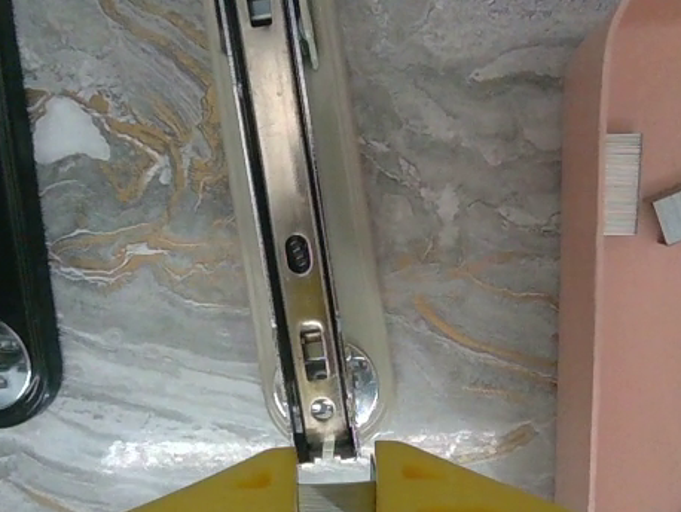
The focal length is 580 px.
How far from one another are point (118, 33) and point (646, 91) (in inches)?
5.38

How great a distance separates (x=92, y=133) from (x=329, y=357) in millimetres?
89

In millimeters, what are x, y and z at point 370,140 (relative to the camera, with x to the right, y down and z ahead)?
(8, -30, 154)

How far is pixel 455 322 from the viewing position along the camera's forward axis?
0.162 m

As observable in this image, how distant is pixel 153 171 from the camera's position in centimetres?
15.8

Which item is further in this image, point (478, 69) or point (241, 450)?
point (241, 450)

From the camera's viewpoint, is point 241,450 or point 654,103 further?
point 241,450

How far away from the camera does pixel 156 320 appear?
0.542 ft

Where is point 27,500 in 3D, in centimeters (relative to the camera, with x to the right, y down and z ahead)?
(-9.8, 7.6, 17.8)

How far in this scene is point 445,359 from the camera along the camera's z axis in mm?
164

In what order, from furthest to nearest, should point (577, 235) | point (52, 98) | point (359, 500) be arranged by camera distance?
1. point (52, 98)
2. point (577, 235)
3. point (359, 500)

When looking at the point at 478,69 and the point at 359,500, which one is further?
the point at 478,69

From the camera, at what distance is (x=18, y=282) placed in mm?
157

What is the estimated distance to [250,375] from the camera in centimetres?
16.7

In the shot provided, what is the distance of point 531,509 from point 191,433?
12.4 centimetres

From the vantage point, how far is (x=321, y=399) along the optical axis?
0.135 metres

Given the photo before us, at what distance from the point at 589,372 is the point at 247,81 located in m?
0.094

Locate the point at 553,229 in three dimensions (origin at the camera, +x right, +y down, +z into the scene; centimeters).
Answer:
(5.7, -0.7, 15.6)

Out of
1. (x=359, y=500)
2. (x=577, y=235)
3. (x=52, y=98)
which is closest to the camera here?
(x=359, y=500)

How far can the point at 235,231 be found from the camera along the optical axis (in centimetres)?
16.0

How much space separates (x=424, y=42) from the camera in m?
0.149

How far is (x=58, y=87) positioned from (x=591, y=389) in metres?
0.151

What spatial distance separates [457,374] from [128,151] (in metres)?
0.110
